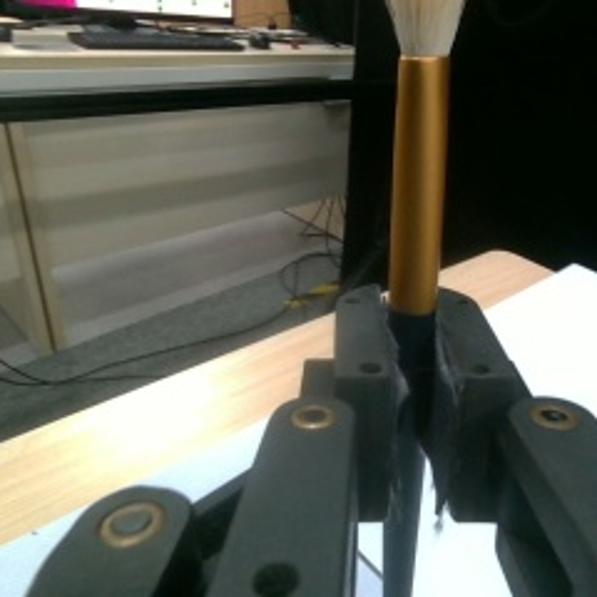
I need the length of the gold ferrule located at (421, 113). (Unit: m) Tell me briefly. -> About 0.041 meters.
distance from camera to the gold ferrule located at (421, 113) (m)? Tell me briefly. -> It's about 0.084 meters away.
